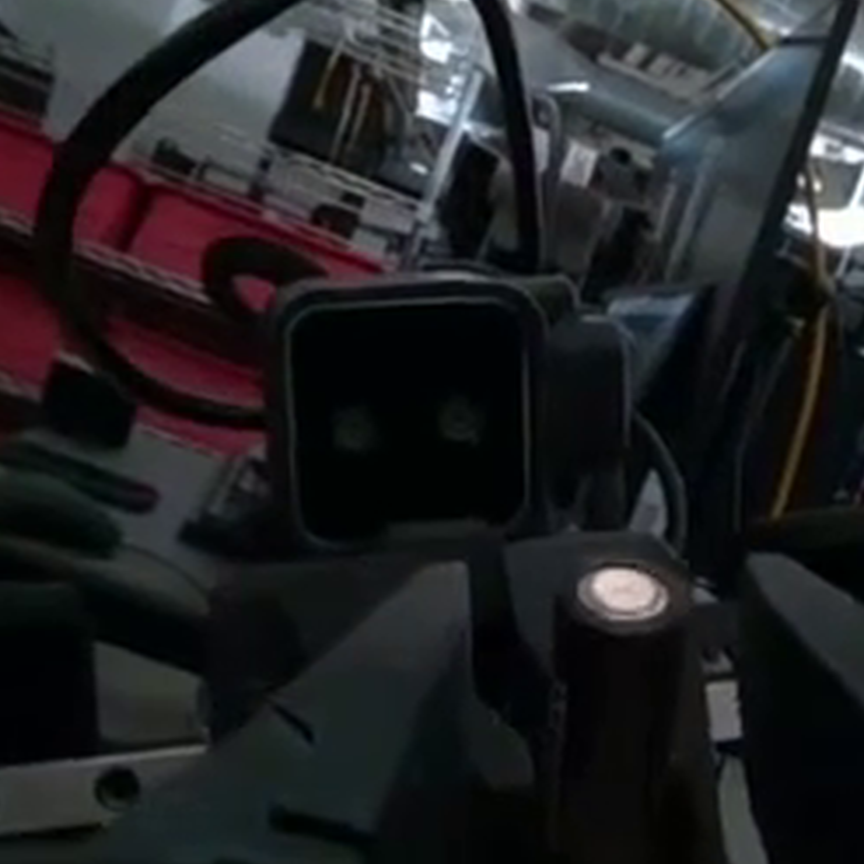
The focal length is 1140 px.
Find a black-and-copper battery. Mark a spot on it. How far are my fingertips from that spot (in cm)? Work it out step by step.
Where the fingertips would meet: at (585, 604), depth ≈ 10.9 cm
Black-and-copper battery: at (624, 610), depth ≈ 9.7 cm
Forward = object depth - fingertip depth = 9.7 - 10.9 = -1.2 cm
Right of the fingertips ≈ 0.2 cm
Down from the fingertips ≈ -0.1 cm
Straight-line distance = sqrt(forward^2 + right^2 + down^2) = sqrt((-1.2)^2 + 0.2^2 + (-0.1)^2) = 1.2 cm
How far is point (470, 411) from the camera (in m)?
0.208
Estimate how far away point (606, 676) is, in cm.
9.7
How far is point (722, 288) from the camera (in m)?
0.898
